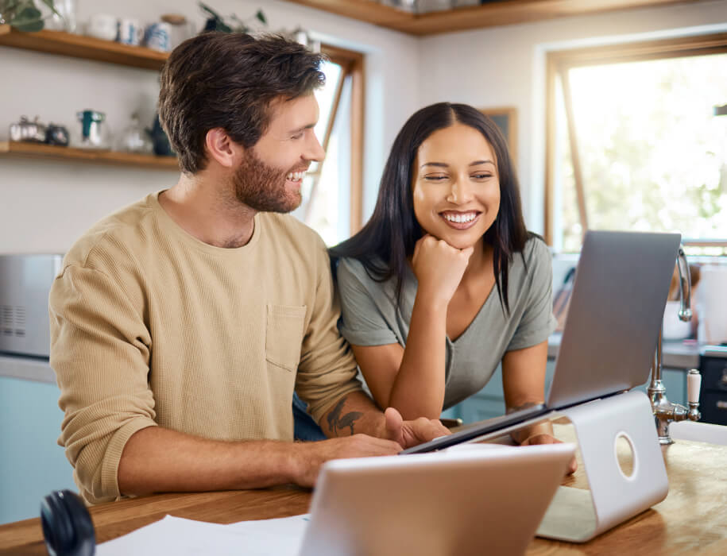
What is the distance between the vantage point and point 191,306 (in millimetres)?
1453

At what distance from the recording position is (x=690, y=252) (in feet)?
13.8

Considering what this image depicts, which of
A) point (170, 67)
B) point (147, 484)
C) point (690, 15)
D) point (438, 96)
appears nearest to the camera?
point (147, 484)

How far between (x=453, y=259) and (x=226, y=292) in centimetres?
48

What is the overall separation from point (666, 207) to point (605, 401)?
3520mm

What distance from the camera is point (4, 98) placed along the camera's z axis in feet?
9.82

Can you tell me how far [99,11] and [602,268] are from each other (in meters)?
2.84

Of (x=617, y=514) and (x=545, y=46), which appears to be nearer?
(x=617, y=514)

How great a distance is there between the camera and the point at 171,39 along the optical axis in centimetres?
341

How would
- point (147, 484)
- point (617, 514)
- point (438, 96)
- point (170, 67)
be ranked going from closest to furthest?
point (617, 514) < point (147, 484) < point (170, 67) < point (438, 96)

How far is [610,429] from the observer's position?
1.05 metres

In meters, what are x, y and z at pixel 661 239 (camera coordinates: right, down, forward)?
(0.40, -0.05, 1.09)

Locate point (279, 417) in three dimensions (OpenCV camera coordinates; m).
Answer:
(-0.17, 0.27, 1.59)

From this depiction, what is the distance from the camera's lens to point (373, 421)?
5.08 feet

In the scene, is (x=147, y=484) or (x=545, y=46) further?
(x=545, y=46)

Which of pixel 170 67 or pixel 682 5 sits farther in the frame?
pixel 682 5

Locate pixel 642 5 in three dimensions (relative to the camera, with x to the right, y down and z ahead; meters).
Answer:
(1.40, -1.36, 4.07)

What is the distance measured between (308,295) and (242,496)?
565 millimetres

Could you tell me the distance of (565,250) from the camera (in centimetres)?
455

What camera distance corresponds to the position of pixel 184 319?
4.75ft

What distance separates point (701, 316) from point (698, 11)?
167cm

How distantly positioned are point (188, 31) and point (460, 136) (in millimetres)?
2188

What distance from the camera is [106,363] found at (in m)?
1.28
